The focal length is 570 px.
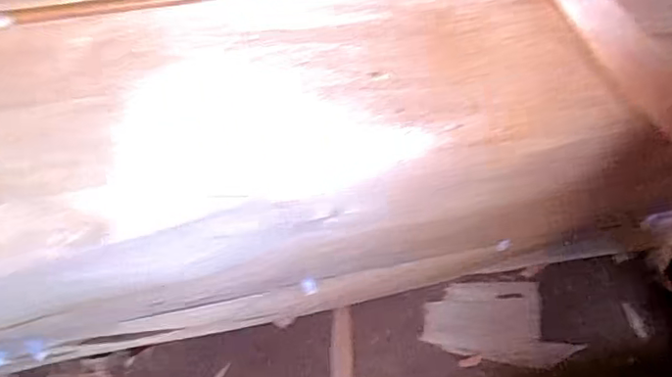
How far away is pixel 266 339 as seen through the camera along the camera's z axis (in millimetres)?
1071

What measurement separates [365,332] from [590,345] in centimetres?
41.7

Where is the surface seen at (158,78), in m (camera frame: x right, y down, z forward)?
(-0.139, -0.086, 0.444)

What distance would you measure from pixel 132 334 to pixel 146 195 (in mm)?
395

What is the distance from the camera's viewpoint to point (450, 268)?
2.794 feet

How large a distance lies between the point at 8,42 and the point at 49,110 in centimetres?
6.4

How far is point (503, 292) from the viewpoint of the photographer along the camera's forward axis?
1.095 m

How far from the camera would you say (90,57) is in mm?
444

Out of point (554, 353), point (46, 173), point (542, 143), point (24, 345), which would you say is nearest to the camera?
point (46, 173)

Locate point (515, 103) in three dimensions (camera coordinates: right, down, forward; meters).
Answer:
(0.144, -0.068, 0.452)

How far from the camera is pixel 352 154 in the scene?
45.4 cm

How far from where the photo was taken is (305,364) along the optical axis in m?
1.066

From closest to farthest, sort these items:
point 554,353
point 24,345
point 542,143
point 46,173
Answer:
1. point 46,173
2. point 542,143
3. point 24,345
4. point 554,353

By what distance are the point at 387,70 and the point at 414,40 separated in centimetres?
3.4

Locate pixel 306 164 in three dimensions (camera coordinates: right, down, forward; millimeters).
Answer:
(-24, -19, 451)

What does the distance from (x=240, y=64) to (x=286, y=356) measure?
0.746 meters

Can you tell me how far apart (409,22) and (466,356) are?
0.769 meters

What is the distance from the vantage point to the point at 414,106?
17.90 inches

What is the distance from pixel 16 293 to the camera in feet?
1.728

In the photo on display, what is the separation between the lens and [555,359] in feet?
3.435

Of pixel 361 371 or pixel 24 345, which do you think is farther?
pixel 361 371

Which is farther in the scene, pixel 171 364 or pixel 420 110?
pixel 171 364

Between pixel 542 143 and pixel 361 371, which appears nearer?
pixel 542 143
